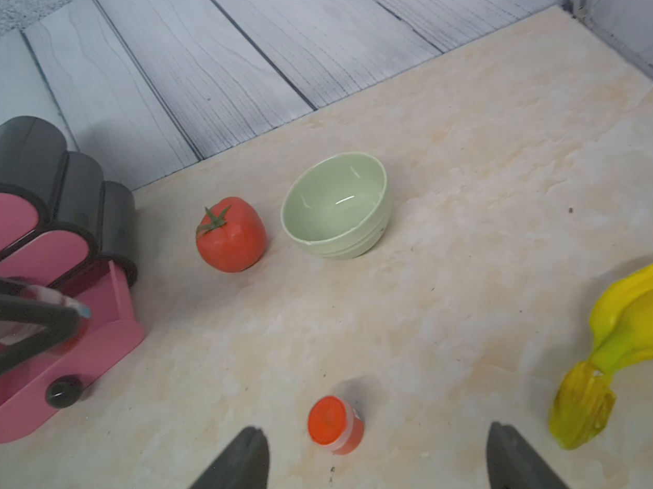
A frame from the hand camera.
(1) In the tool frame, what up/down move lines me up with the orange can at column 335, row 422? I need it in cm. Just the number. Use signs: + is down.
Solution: 13
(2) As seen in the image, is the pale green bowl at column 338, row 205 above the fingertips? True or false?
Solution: true
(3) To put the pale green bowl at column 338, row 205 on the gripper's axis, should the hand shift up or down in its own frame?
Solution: down
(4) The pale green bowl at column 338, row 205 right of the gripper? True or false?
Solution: false
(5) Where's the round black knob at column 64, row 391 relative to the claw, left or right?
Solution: left
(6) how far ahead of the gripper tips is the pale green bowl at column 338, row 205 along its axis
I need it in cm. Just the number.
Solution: 30
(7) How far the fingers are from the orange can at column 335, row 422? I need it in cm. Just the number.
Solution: 17
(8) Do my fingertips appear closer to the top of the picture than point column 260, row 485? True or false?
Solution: true
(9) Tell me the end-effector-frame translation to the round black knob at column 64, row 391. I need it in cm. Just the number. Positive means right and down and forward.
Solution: -33, 21, 19
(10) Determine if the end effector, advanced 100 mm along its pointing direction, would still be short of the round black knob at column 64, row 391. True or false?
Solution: true
